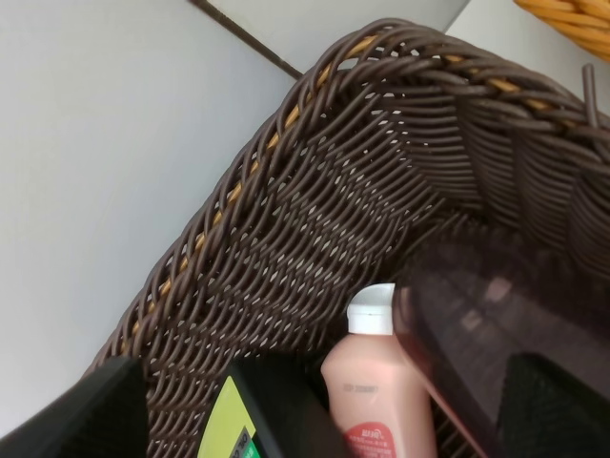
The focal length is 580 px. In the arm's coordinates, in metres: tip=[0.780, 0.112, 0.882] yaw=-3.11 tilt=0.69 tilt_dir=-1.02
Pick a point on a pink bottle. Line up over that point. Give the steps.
Pink bottle: pixel (376, 401)
Where the gripper would land: (425, 357)
Offset right in the image: about -0.019 m
Offset up in the image: about -0.016 m
Image right, in the arm's axes = (cos(yaw), sin(yaw)) = (cos(-3.11), sin(-3.11)) = (-1.000, -0.032)
Image up, in the arm's axes = (-sin(yaw), cos(yaw)) = (0.032, -1.000)
Move = offset right * image right + offset up * image up = -0.019 * (-1.000, -0.032) + (-0.016) * (0.032, -1.000) = (0.018, 0.017) m
Target = tip + move = (0.780, 0.112) + (0.018, 0.017) = (0.798, 0.129) m
Length of the move = sqrt(0.018^2 + 0.017^2) = 0.025 m
Lined up before moving (within 0.02 m)? 0.025 >= 0.02, so no
